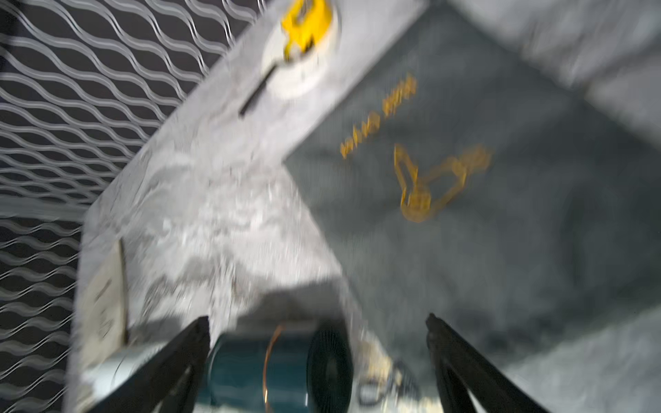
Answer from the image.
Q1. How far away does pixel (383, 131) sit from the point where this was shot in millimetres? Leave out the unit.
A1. 229

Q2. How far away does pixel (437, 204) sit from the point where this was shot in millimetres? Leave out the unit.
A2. 192

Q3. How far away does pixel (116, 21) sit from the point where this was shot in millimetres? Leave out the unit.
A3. 374

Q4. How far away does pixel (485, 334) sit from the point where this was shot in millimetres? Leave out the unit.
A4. 161

